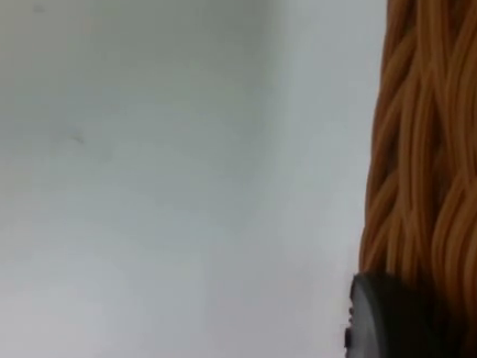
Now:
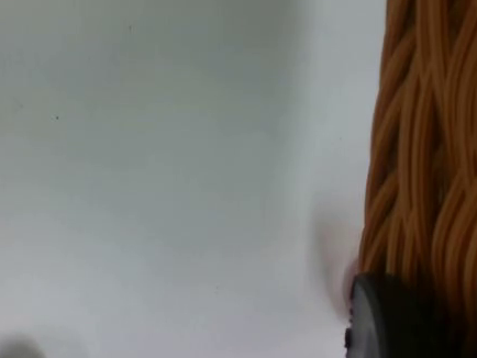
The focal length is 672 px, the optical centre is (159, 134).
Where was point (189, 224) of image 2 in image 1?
[241, 276]
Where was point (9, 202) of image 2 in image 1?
[91, 244]
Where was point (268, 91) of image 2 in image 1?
[319, 159]
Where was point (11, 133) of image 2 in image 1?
[101, 181]
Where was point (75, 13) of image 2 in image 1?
[166, 79]
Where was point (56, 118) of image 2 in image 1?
[139, 170]
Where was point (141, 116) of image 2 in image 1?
[210, 174]
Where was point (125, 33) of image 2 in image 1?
[205, 99]
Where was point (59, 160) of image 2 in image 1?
[138, 209]
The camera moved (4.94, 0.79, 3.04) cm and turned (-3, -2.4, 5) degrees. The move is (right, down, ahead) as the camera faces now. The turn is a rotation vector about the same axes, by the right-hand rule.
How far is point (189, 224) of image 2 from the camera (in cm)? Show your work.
In image 1: (241, 276)
Lens distortion: small
With the camera's turn undone = (241, 276) rotated by (3, 2.4, -5) degrees = (279, 232)
Shift in x = 279 − 189 = 90 px
Pixels from centre = 279 − 159 = 120 px
Depth = (focal length × move right − pixels from centre × move ahead) ÷ shift = (672 × 4.94 − 120 × 3.04) ÷ 90 = (3319.68 − 364.8) ÷ 90 = 2954.88 ÷ 90 = 32.8 cm
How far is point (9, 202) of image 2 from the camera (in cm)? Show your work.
In image 1: (91, 244)
Lens distortion: small
With the camera's turn undone = (91, 244) rotated by (3, 2.4, -5) degrees = (128, 212)
Shift in x = 128 − 9 = 119 px
Pixels from centre = 128 − 159 = -31 px
Depth = (focal length × move right − pixels from centre × move ahead) ÷ shift = (672 × 4.94 − (-31) × 3.04) ÷ 119 = (3319.68 − (-94.24)) ÷ 119 = 3413.92 ÷ 119 = 28.7 cm
